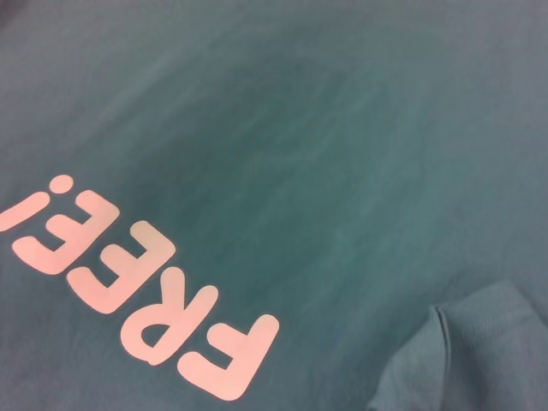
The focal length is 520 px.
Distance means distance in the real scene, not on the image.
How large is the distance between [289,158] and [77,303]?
148 millimetres

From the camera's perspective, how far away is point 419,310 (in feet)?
0.87

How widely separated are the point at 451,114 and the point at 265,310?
0.597ft

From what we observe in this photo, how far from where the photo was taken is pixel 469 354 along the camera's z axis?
9.85 inches

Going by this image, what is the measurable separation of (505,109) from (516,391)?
186mm

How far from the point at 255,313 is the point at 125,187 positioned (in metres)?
0.12

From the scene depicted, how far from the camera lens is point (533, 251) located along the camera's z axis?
28.3 cm

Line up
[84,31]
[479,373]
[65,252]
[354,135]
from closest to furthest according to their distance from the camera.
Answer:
[479,373], [65,252], [354,135], [84,31]

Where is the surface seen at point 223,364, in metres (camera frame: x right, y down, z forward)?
(-0.027, 0.076, 0.252)

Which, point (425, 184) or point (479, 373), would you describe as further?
point (425, 184)

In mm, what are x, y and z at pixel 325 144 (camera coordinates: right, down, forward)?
(30, -40, 331)

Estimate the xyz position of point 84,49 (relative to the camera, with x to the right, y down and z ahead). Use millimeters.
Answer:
(-145, -118, 389)

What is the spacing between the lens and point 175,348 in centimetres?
25.7

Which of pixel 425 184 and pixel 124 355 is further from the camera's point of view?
pixel 425 184

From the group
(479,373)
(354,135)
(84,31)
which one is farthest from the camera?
(84,31)

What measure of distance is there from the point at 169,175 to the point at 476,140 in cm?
19.3

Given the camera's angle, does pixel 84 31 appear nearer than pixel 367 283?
No

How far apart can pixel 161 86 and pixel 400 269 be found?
0.681ft

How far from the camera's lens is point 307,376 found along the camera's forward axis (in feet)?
0.81

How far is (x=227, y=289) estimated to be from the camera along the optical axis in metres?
0.28

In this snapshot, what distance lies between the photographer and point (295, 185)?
1.029 feet

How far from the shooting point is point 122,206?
30.7 cm

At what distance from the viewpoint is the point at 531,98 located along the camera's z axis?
0.35m
